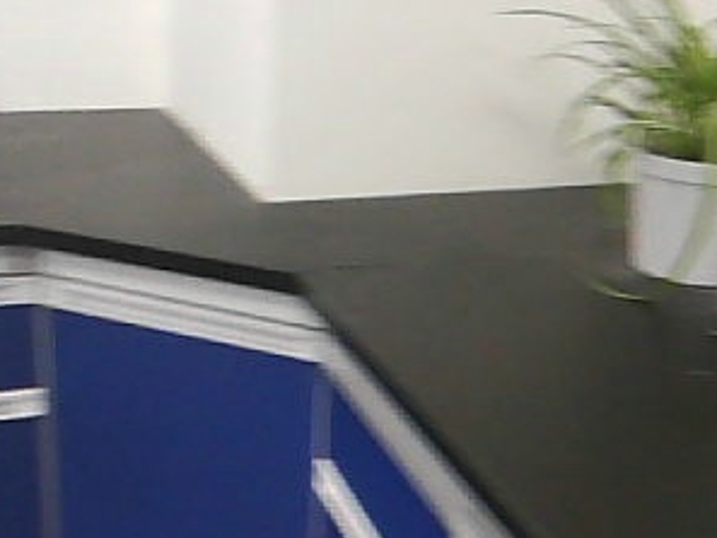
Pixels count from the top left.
Question: Could you check if the spot at (346, 524) is closer to the camera than 70 cm? (Y/N)
Answer: N

Question: Could you work out the distance between the spot at (172, 220) and the spot at (346, 524)?
Answer: 42 cm

Question: Depth check: is the spot at (689, 500) in front of the spot at (459, 324) from the camera's point of view? (Y/N)
Answer: Y

Question: What's the distance to the spot at (346, 276) from the camera position?
Answer: 118 cm

